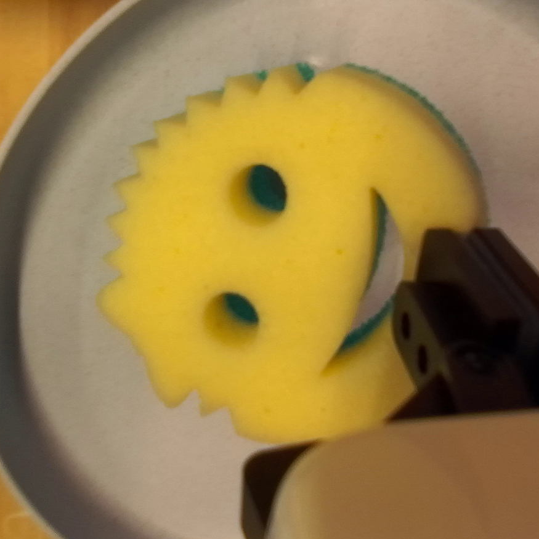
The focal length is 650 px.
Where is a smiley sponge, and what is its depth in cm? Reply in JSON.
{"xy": [245, 259], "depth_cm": 17.2}
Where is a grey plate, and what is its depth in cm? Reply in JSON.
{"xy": [507, 35], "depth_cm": 20.8}
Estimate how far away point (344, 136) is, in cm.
15.6
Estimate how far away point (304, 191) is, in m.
0.162
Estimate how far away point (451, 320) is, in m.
0.129
